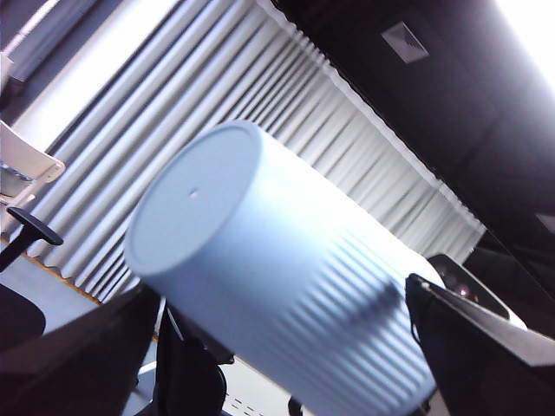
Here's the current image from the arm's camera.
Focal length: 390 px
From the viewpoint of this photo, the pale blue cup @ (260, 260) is 0.119 meters away.
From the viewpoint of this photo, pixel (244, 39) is 3.170 meters away.
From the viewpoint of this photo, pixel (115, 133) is 3.034 meters away.
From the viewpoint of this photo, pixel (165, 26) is 2.959 meters away.
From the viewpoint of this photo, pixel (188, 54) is 3.083 meters away.
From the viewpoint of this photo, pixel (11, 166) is 2.206 meters away.
